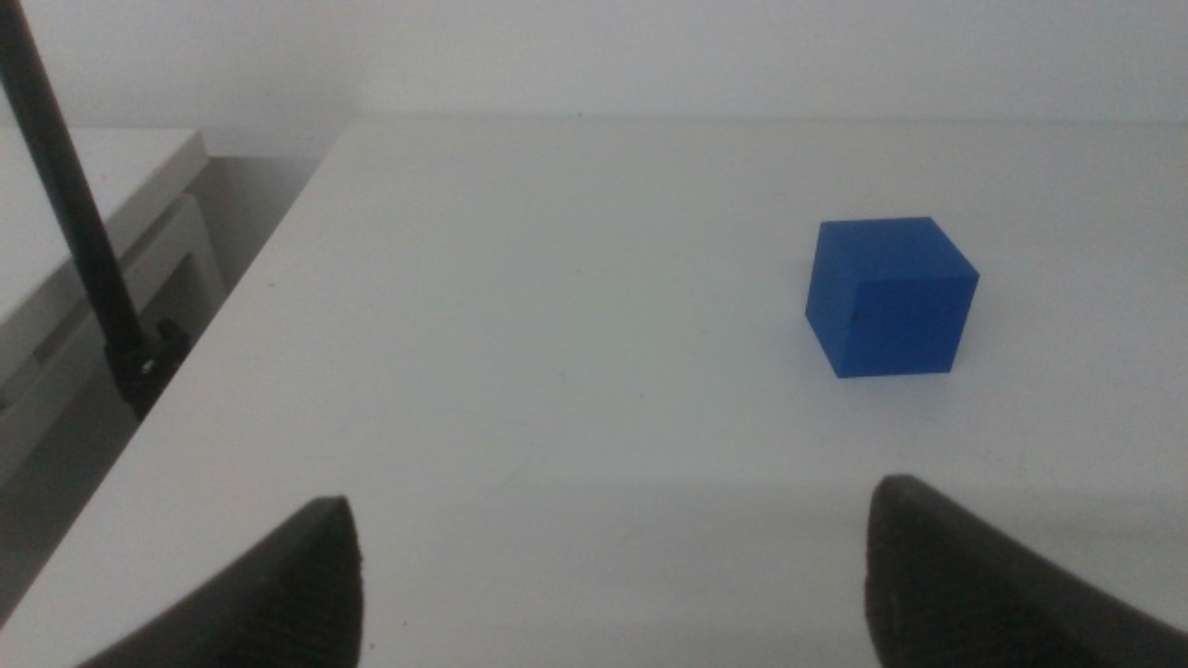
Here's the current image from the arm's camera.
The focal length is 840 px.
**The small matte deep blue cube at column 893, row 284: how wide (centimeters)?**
7.3 centimeters.

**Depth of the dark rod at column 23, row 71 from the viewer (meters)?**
0.386 meters.

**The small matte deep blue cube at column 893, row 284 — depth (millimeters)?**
337 millimeters.

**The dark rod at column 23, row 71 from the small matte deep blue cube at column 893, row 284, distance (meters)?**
0.399 meters.

